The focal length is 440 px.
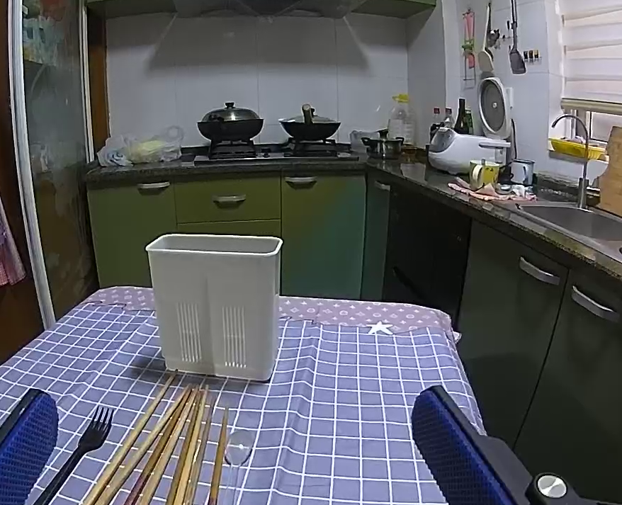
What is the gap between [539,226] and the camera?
0.927 m

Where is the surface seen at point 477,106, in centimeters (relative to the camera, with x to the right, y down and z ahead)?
(81.5, -68.7, 189.7)

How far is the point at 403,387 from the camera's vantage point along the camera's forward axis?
0.488m

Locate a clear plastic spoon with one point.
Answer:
(227, 498)

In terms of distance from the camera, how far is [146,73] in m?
2.122

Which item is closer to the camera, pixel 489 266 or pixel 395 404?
pixel 395 404

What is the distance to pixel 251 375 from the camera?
1.602 ft

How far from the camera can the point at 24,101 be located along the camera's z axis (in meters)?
1.090

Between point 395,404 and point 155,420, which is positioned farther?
point 395,404

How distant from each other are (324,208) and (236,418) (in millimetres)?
1622

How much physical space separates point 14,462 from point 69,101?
6.362 ft

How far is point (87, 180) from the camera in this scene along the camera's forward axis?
173.1cm

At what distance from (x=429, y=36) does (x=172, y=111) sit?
57.81 inches

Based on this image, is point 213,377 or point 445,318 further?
point 445,318

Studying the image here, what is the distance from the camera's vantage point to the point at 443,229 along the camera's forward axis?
132.2 cm

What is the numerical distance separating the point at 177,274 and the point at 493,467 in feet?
1.369

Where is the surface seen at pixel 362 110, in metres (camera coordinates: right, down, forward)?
(0.318, -0.821, 2.442)

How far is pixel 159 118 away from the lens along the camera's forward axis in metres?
2.205
